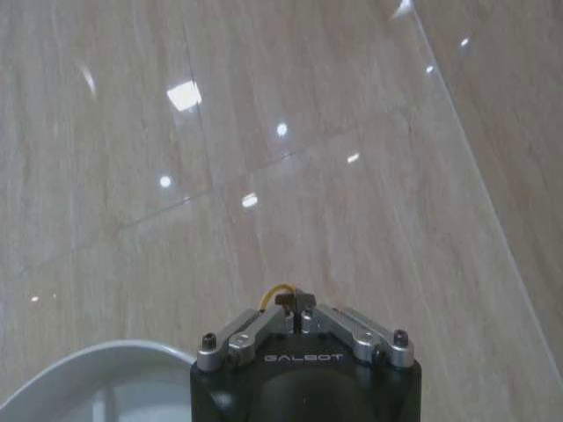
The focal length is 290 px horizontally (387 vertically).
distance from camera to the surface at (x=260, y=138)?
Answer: About 57.1 centimeters from the camera.
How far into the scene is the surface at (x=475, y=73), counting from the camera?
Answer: The camera is 46.5 centimeters from the surface at (x=475, y=73).
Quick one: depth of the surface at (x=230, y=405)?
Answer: The depth is 10.8 centimeters.
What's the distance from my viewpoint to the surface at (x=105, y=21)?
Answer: The camera is 67.7 centimeters from the surface at (x=105, y=21).
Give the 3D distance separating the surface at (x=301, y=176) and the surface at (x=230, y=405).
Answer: Roughly 45.8 centimeters.
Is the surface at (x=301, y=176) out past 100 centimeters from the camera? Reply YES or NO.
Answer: NO
